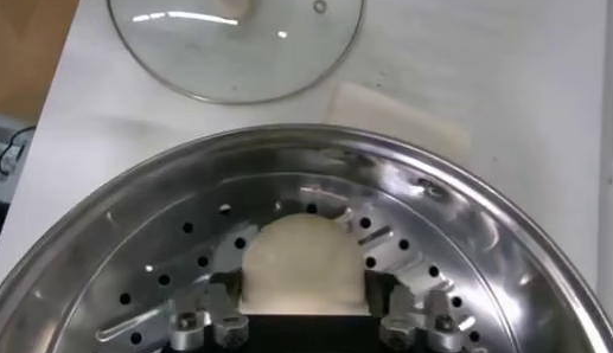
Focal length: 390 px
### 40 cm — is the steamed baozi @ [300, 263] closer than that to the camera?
yes

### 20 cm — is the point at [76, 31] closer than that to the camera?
no

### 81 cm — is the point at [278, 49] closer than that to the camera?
yes

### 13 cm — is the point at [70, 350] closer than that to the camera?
no

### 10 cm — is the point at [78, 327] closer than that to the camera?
no

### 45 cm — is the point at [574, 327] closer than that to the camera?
yes

